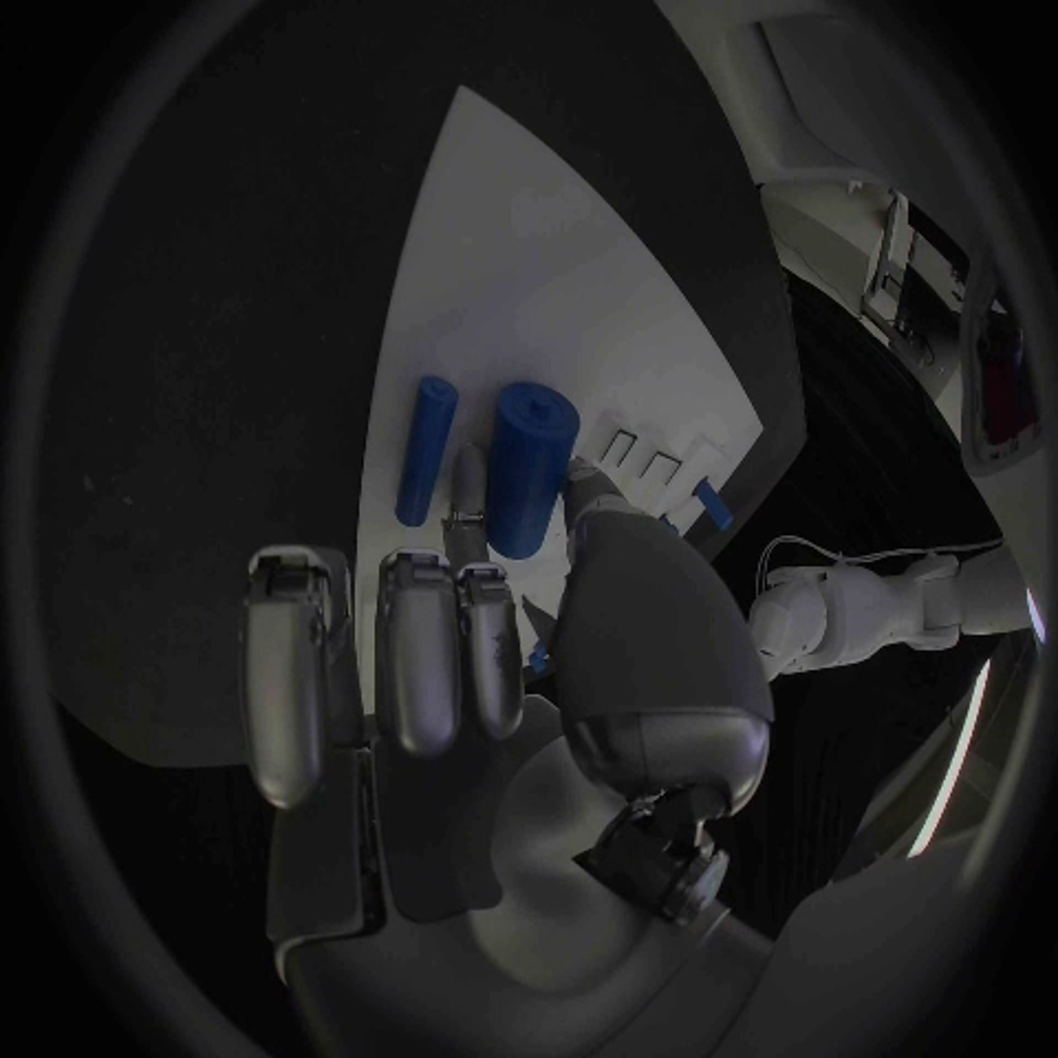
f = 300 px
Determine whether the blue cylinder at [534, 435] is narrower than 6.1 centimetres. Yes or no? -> Yes.
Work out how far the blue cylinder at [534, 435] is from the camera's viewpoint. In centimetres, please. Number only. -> 10.1
